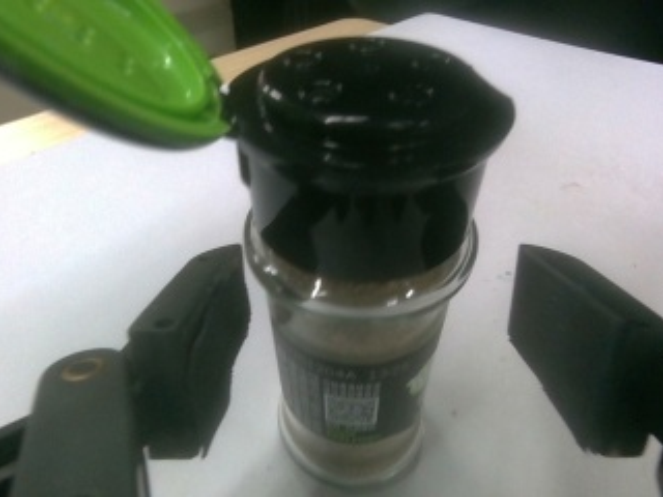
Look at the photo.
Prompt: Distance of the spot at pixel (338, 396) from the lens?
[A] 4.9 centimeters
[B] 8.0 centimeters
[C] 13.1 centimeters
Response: B

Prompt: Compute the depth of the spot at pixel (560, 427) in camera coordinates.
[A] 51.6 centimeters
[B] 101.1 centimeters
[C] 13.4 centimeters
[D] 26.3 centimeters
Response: C

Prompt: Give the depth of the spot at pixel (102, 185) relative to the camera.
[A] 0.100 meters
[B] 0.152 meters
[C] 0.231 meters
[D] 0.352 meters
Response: C

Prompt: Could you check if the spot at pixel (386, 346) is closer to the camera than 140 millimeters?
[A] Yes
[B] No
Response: A

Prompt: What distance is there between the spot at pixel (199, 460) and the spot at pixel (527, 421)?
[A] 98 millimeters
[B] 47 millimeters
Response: A

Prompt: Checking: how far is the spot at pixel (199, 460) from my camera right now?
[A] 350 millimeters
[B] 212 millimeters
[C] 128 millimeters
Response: C

